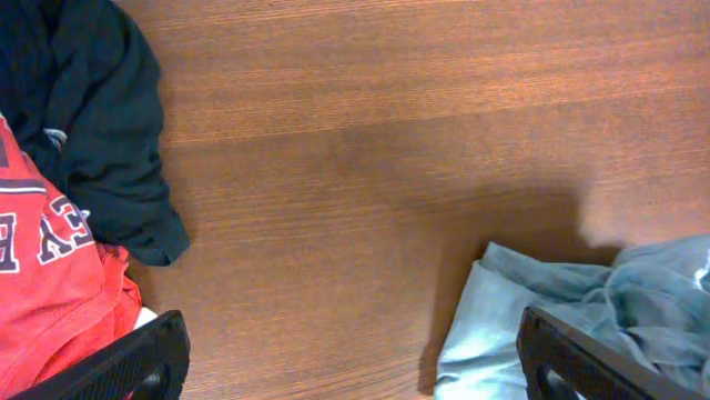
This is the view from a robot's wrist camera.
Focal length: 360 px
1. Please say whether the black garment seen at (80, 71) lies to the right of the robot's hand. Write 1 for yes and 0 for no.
0
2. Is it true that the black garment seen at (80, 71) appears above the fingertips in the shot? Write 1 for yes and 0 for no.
1.
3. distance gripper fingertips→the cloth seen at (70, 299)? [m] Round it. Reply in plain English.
Distance is 0.29 m.
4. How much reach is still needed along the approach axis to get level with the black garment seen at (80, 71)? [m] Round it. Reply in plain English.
Roughly 0.24 m ahead of the tips.
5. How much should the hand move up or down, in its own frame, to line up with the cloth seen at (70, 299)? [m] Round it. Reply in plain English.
Move the gripper 0.12 m down.
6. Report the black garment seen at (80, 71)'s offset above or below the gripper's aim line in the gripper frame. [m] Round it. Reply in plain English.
About 0.04 m up.
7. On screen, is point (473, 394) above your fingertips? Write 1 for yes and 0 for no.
0.
